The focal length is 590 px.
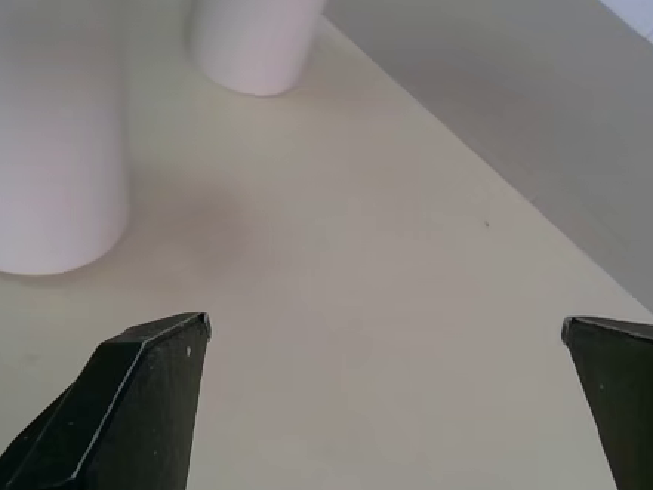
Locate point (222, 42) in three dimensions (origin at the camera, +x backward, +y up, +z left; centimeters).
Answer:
(-35.9, 12.2, 6.2)

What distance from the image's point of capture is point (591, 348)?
0.09 meters

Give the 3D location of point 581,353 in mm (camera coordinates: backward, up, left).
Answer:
(-96, -18, -43)

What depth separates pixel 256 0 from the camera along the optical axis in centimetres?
33.6

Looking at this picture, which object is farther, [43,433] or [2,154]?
[2,154]

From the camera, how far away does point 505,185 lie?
1.522 feet

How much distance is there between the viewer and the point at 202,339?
0.10 meters

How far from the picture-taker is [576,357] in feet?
0.32

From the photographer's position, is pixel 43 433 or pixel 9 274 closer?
pixel 43 433

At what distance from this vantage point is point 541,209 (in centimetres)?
46.4

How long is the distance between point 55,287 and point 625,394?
25.1 centimetres

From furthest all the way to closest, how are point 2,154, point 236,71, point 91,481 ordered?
point 236,71, point 2,154, point 91,481

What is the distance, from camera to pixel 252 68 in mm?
371

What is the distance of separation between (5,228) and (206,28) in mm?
187

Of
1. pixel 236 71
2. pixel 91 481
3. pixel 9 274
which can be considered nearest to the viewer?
pixel 91 481

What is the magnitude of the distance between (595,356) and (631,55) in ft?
2.28

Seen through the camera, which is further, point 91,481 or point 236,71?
point 236,71

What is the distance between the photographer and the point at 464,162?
18.18 inches

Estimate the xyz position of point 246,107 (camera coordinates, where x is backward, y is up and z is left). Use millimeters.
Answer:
(-403, 93, 54)

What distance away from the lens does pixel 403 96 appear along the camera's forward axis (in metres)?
0.48

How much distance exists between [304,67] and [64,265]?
22.6 cm

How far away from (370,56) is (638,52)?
1.197 ft

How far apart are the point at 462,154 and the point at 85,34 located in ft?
1.10
